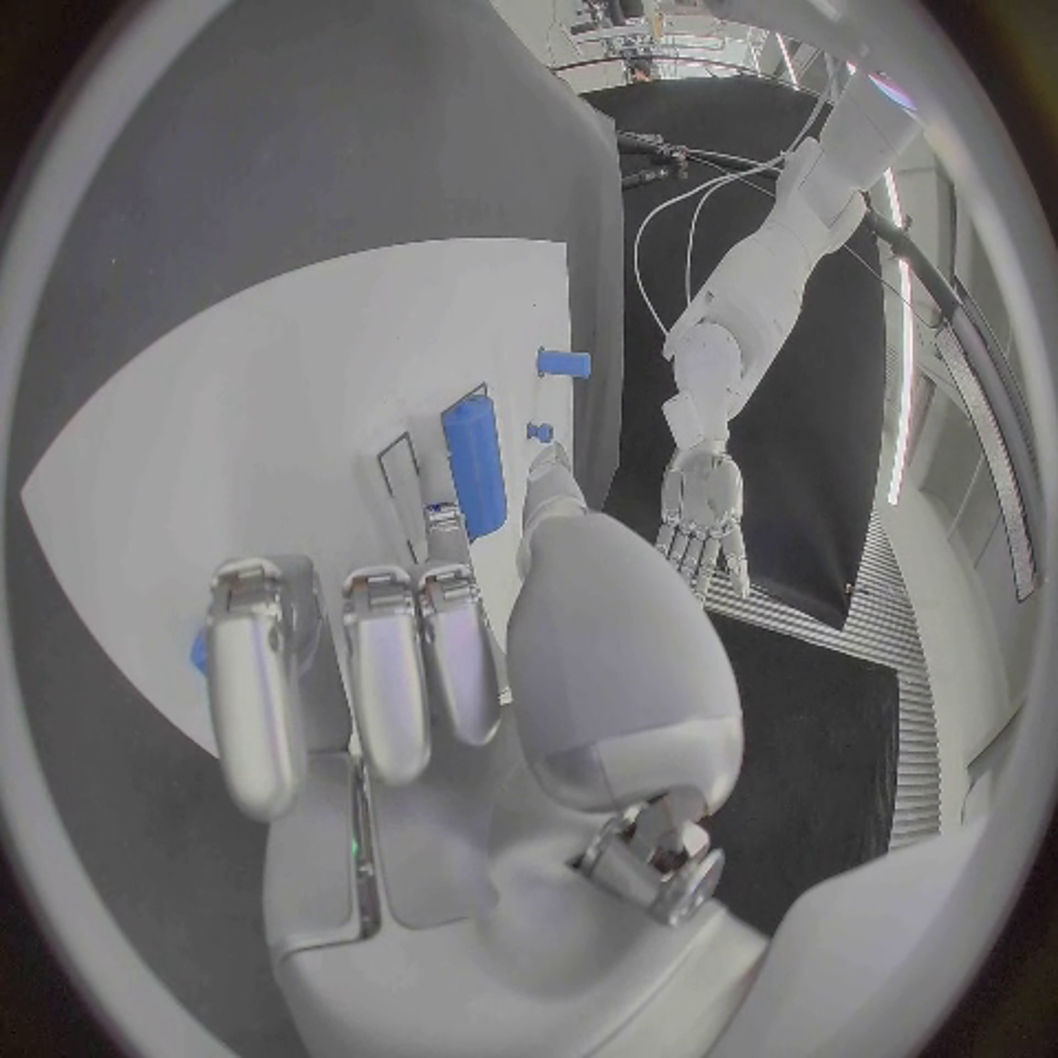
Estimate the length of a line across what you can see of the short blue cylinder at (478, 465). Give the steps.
Real size ≈ 2.6 cm
Opposite edges: (453, 469), (502, 463)
Size in the image = √((502 − 453)² + (469 − 463)²) = 49 px
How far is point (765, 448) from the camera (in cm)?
68.1
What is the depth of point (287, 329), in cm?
7.9
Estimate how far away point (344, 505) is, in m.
0.12
